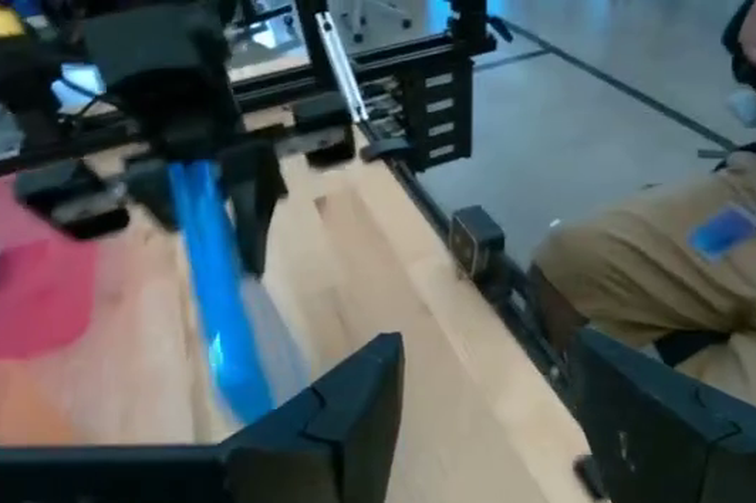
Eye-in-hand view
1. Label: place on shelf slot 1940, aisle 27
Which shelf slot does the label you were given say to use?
Slot 1940
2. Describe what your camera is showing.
A robot gripper holds a long, shiny blue item over a light wooden table, with another gripper's black jaws in the foreground and a person in tan trousers sitting to the right.
3. How far sideways must you move the gripper to be aligned with the point near (215,284), in millimetres? Roughly is fine.
120 left
4. Measured only along the gripper's pointing direction, how far away from the fingertips is the point near (215,284), in millimetres? Roughly is fine. Digits only.
108
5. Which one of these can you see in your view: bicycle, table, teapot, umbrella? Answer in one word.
Table
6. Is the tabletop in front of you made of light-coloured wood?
Yes, it is.
